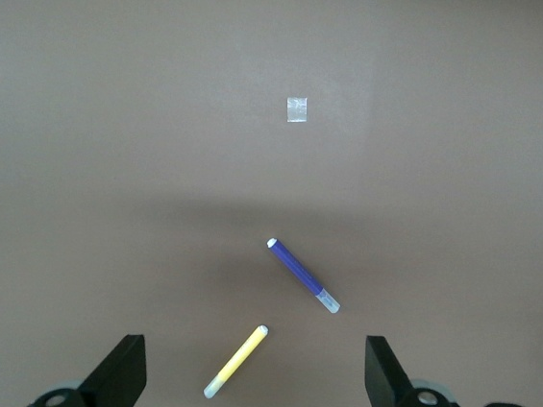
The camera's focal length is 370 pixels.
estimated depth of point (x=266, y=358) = 52.2 cm
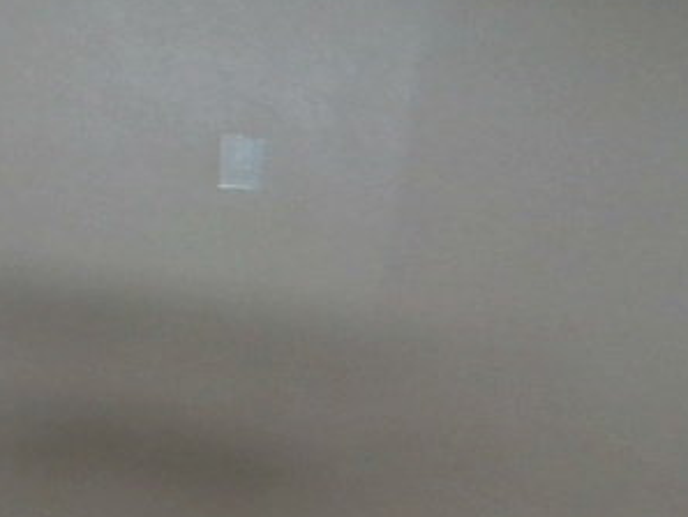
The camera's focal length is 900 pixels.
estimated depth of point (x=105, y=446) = 50.8 cm
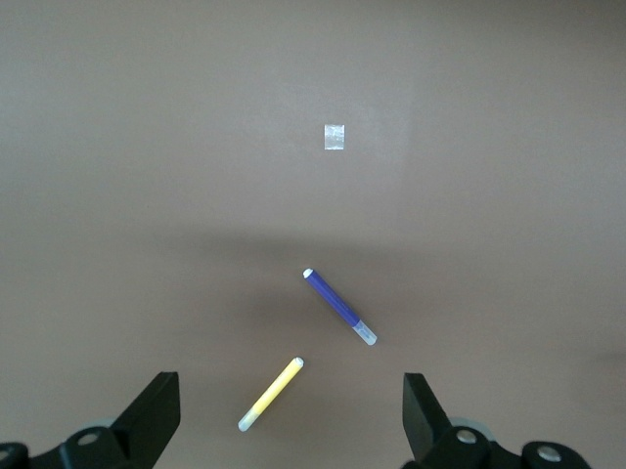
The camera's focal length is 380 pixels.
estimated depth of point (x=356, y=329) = 49.9 cm
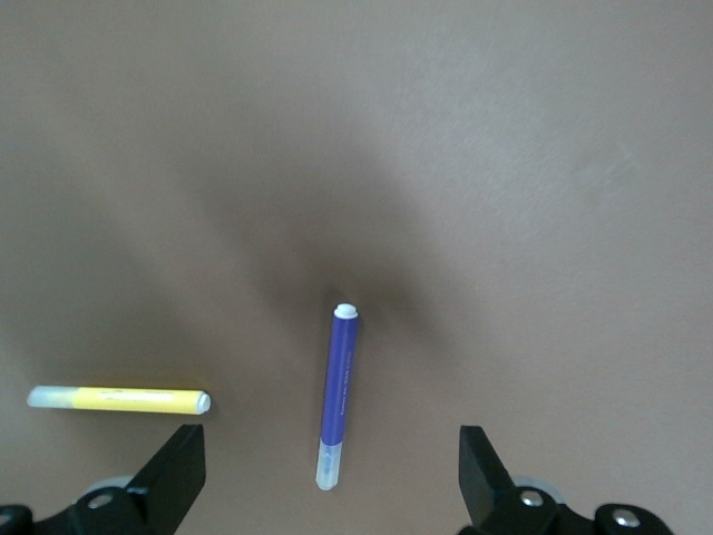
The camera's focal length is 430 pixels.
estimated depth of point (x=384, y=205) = 25.9 cm
